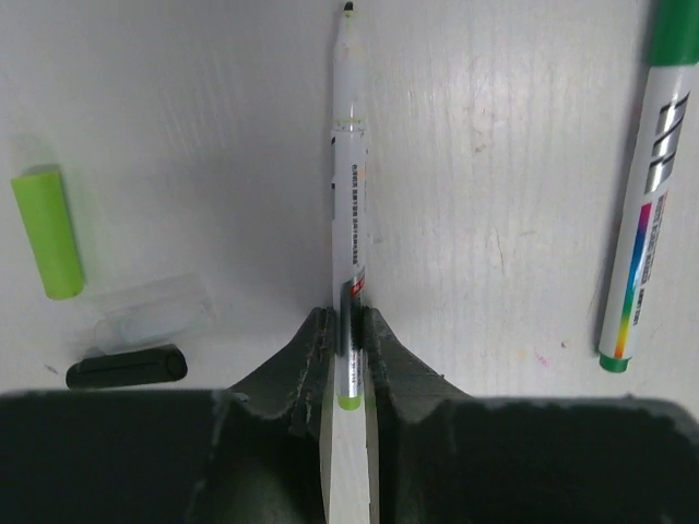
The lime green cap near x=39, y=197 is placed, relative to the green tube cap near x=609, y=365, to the left in this shot.
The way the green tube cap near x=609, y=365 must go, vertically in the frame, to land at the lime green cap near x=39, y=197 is up.
